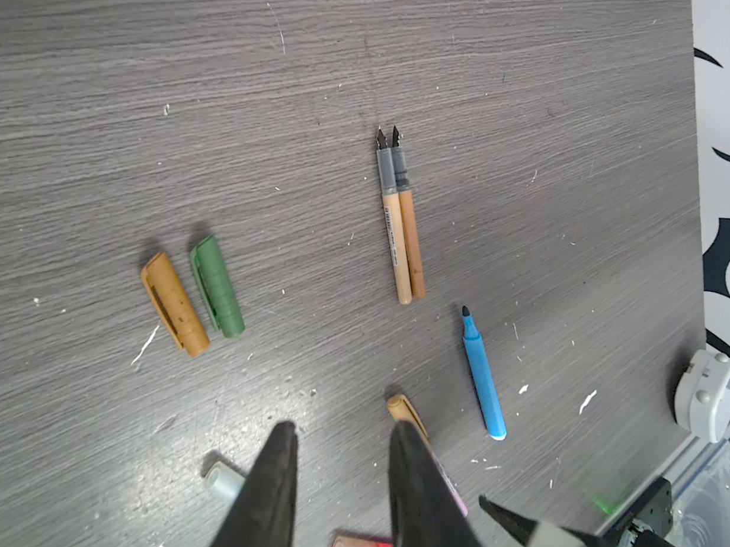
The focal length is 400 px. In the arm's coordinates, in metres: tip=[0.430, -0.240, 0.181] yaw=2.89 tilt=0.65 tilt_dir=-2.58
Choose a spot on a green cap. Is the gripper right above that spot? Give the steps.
Green cap: pixel (210, 270)
Where the gripper would land: (212, 312)
Offset right in the image ~ -0.001 m
Offset up in the image ~ 0.024 m
Image right, in the arm's axes = (cos(yaw), sin(yaw)) = (cos(2.89), sin(2.89)) = (-0.969, 0.249)
Image up, in the arm's axes = (-sin(yaw), cos(yaw)) = (-0.249, -0.969)
Move = offset right * image right + offset up * image up = -0.001 * (-0.969, 0.249) + 0.024 * (-0.249, -0.969) = (-0.005, -0.024) m
Target = tip + move = (0.430, -0.240) + (-0.005, -0.024) = (0.425, -0.264) m
Length of the move = sqrt((-0.005)**2 + (-0.024)**2) = 0.025 m
Lined up (within 0.02 m)? 0.025 >= 0.02, so no
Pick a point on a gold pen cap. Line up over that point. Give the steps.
Gold pen cap: pixel (158, 274)
Where the gripper would land: (212, 312)
Offset right in the image ~ -0.029 m
Offset up in the image ~ 0.023 m
Image right, in the arm's axes = (cos(yaw), sin(yaw)) = (cos(2.89), sin(2.89)) = (-0.969, 0.249)
Image up, in the arm's axes = (-sin(yaw), cos(yaw)) = (-0.249, -0.969)
Move = offset right * image right + offset up * image up = -0.029 * (-0.969, 0.249) + 0.023 * (-0.249, -0.969) = (0.022, -0.030) m
Target = tip + move = (0.430, -0.240) + (0.022, -0.030) = (0.452, -0.270) m
Length of the move = sqrt(0.022**2 + (-0.030)**2) = 0.037 m
Lined up to begin with (within 0.02 m)? 0.037 >= 0.02, so no
